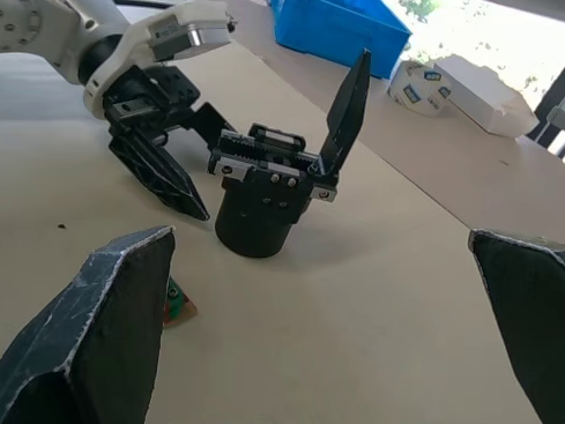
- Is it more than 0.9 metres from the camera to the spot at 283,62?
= No.
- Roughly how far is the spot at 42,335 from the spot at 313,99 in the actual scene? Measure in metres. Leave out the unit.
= 0.466
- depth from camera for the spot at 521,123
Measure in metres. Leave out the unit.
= 0.636
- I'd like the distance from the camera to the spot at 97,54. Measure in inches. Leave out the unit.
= 11.7
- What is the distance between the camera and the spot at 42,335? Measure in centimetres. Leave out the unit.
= 6.4
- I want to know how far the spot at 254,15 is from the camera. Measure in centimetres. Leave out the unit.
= 70.1
